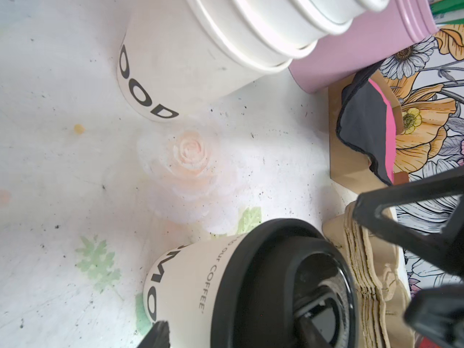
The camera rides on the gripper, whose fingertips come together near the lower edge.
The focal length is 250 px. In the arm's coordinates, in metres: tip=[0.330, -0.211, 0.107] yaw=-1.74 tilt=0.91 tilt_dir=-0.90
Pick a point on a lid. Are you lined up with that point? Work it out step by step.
Lid: pixel (271, 306)
Where the gripper would land if lowered straight down: (227, 332)
Gap right in the image: about 0.009 m
Gap up in the image: about 0.011 m
Image right, in the arm's axes = (cos(yaw), sin(yaw)) = (cos(-1.74), sin(-1.74)) = (-0.168, -0.986)
Image up, in the arm's axes = (-sin(yaw), cos(yaw)) = (0.986, -0.168)
Move = gap right * image right + gap up * image up = 0.009 * (-0.168, -0.986) + 0.011 * (0.986, -0.168) = (0.009, -0.011) m
New position = tip + move = (0.330, -0.211) + (0.009, -0.011) = (0.339, -0.222) m
Length of the move = sqrt(0.009^2 + (-0.011)^2) = 0.014 m
Lined up (within 0.02 m)? 0.014 < 0.02, so yes
